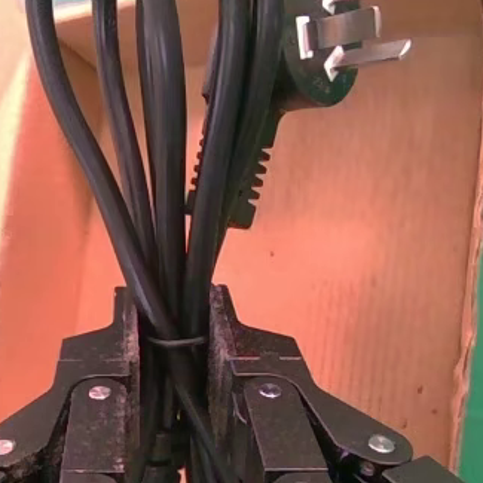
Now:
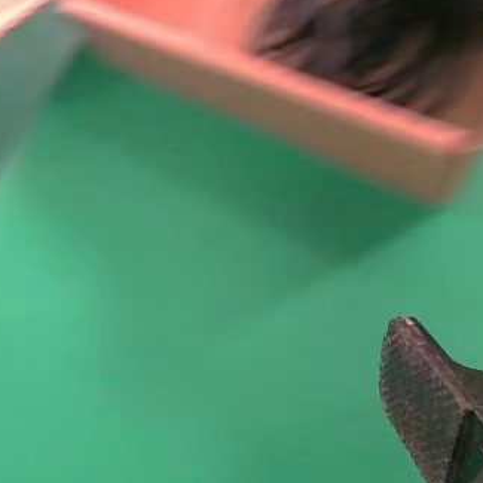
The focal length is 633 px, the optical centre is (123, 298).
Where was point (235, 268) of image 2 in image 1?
out of view
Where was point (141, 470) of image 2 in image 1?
out of view
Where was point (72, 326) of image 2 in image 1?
out of view
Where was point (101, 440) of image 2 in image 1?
out of view
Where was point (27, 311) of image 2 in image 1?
out of view
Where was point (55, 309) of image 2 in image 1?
out of view
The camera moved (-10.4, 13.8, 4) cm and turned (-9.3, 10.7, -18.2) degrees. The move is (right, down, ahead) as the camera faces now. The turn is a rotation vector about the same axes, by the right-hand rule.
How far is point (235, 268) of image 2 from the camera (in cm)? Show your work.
In image 1: out of view, so can't triangulate
Estimated depth ≈ 27.2 cm
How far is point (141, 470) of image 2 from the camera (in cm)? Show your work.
In image 1: out of view, so can't triangulate
Estimated depth ≈ 27.0 cm
